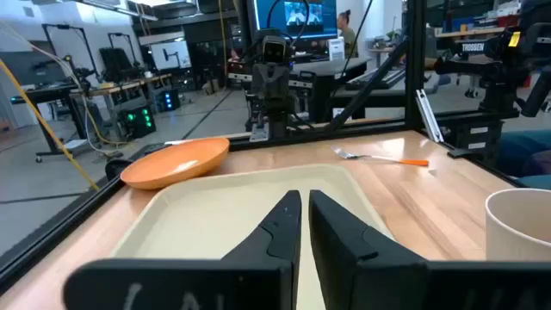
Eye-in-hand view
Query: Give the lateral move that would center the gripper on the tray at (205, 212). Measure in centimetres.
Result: Left 13.6 centimetres
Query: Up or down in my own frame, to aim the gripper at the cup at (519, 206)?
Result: Down
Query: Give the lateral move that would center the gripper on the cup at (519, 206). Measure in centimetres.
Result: Right 19.6 centimetres
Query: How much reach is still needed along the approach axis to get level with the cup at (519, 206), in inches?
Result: 4.4 inches
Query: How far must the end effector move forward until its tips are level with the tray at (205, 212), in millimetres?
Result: 323 millimetres
